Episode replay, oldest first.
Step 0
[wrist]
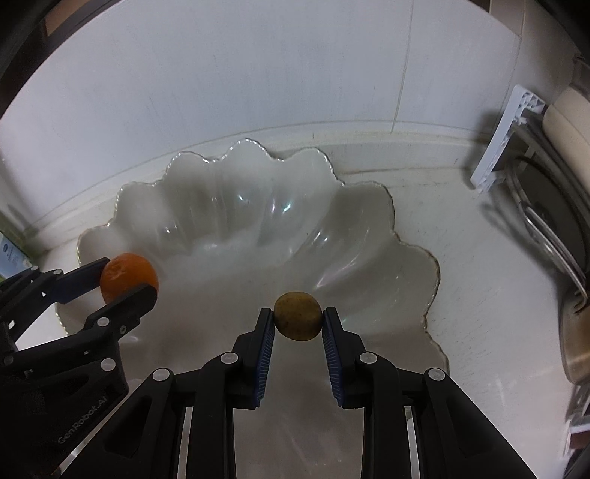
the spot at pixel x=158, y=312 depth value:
167 mm.
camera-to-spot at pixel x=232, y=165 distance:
189 mm.
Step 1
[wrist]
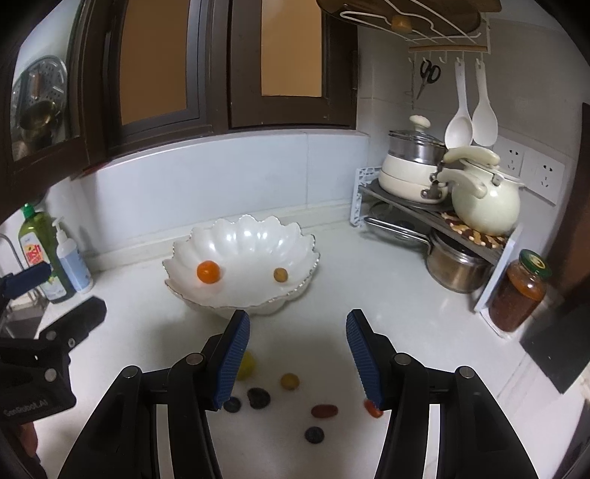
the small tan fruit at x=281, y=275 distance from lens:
403 mm.
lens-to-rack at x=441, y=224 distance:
365 mm.
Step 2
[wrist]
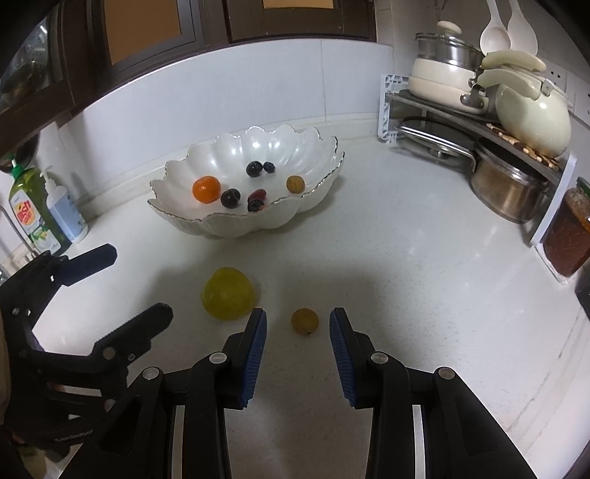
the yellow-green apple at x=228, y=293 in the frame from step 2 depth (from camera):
177 mm.
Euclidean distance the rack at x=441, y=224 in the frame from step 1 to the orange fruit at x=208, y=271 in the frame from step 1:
437 mm.
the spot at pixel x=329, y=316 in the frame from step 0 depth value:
102 mm.
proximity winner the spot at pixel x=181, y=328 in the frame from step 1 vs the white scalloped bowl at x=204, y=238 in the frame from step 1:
The spot at pixel x=181, y=328 in the frame from step 1.
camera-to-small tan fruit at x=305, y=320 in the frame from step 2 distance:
178 mm.
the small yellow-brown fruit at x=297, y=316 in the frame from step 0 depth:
102 mm.
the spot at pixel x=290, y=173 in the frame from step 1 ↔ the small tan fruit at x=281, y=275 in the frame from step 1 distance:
258 mm.
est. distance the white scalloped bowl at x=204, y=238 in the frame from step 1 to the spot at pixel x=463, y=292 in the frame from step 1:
560 mm.
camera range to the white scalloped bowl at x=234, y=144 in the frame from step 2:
398 mm.
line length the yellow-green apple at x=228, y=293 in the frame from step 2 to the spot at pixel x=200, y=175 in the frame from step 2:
275 mm.
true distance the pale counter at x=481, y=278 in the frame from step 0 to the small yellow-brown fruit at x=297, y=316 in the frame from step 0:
201 mm.
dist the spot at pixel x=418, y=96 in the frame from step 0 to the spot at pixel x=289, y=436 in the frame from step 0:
329 mm.
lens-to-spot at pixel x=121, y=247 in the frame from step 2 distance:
299 mm.
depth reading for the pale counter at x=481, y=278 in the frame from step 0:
175 mm.
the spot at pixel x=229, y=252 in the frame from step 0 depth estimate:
195 mm.
